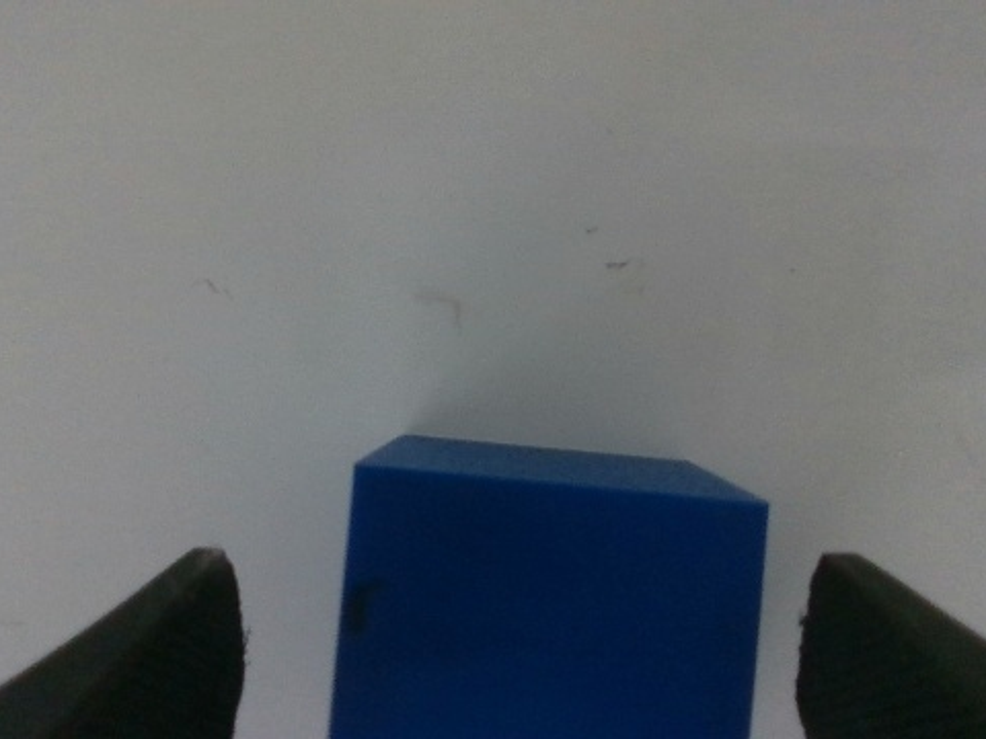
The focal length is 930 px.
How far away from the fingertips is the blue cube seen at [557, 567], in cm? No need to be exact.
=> I estimate 1 cm.
